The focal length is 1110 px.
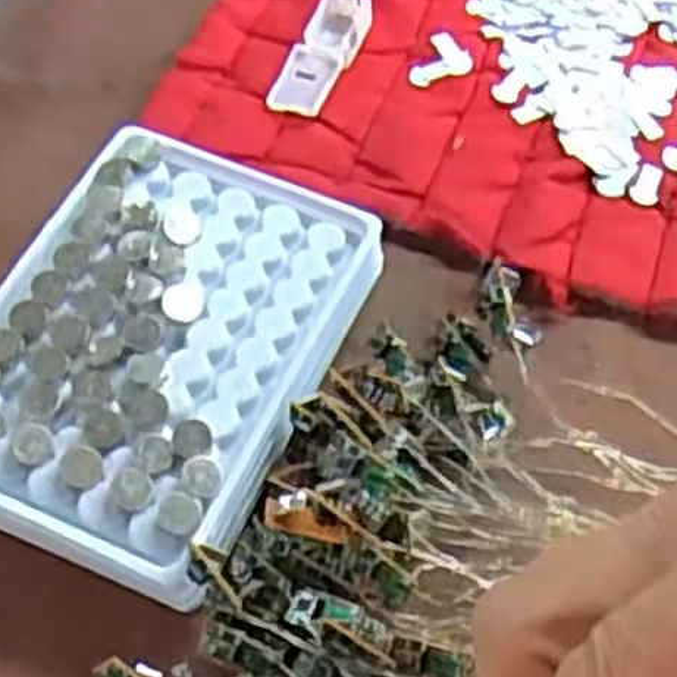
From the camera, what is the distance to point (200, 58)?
41.4 cm

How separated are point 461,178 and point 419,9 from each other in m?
0.09

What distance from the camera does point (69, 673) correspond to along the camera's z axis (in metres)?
0.30

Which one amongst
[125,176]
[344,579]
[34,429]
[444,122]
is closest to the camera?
[344,579]

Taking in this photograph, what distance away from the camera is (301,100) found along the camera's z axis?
398 millimetres

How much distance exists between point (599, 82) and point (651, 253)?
7.7cm

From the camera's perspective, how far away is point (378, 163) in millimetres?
389

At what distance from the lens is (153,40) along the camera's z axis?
1.420 feet

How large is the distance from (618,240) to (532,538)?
122 millimetres

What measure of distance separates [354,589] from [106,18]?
0.26 m

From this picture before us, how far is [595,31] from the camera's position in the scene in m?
0.42

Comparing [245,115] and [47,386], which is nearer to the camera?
[47,386]

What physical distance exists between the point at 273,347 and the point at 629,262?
4.81 inches

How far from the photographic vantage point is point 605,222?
37.1 centimetres

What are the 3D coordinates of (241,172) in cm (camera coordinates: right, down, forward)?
(-3.1, -5.4, 36.2)

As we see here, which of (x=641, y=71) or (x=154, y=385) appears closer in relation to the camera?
(x=154, y=385)

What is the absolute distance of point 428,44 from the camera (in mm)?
418

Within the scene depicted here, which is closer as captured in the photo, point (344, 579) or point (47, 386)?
point (344, 579)

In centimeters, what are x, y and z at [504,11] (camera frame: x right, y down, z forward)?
(6.4, -12.5, 42.3)

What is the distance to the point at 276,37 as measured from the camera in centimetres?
42.2

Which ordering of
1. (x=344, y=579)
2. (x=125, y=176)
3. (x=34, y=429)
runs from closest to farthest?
(x=344, y=579), (x=34, y=429), (x=125, y=176)

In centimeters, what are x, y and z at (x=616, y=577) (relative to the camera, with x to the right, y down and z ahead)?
(4.8, 4.1, 18.9)

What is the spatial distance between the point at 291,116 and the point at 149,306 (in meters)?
0.10
